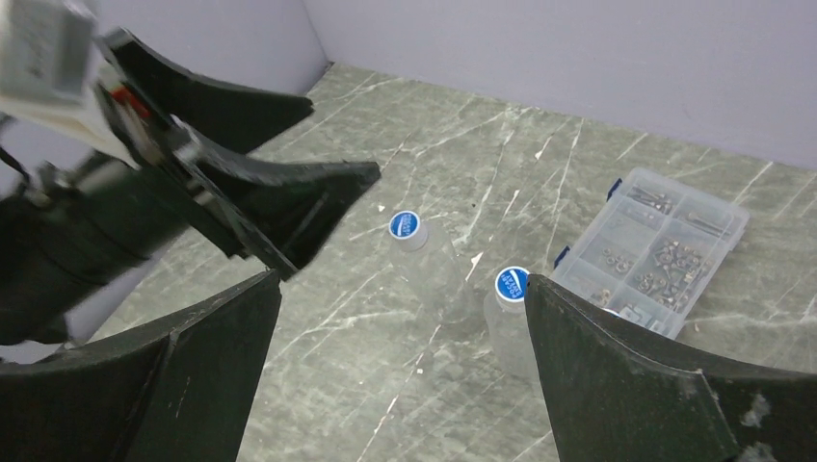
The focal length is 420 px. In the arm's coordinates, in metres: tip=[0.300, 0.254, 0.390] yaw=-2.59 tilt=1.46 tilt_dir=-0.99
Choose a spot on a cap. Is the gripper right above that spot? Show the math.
Cap: pixel (407, 226)
Spot straight below the gripper: (509, 432)
Error right in the picture ≈ -0.050 m
Error up in the picture ≈ 0.139 m
Picture right, in the arm's axes = (cos(yaw), sin(yaw)) = (cos(-2.59), sin(-2.59)) = (-0.852, -0.524)
Picture up, in the arm's axes = (-sin(yaw), cos(yaw)) = (0.524, -0.852)
Move = error right * picture right + error up * picture up = -0.050 * (-0.852, -0.524) + 0.139 * (0.524, -0.852) = (0.115, -0.092) m
New position = tip + move = (0.300, 0.254) + (0.115, -0.092) = (0.415, 0.162) m
Distance to move = sqrt(0.115^2 + (-0.092)^2) = 0.147 m
Lined up (within 0.02 m)? 0.147 >= 0.02, so no
